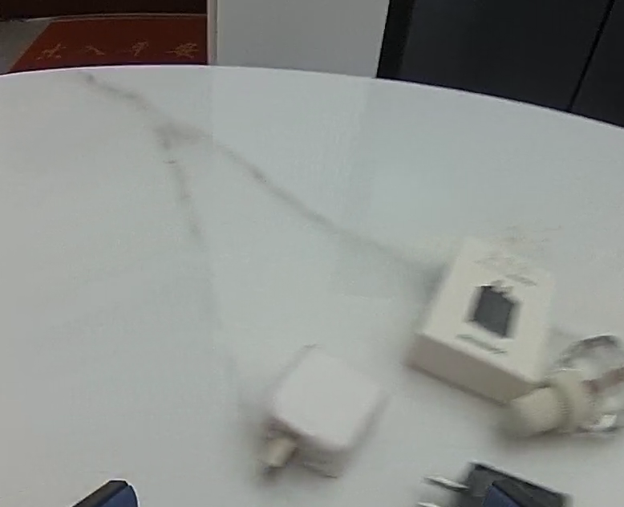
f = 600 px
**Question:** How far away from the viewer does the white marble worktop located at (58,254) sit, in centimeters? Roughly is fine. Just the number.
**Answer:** 31

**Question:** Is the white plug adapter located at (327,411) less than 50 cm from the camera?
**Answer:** Yes.

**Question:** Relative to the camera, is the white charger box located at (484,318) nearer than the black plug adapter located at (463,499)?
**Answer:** No.

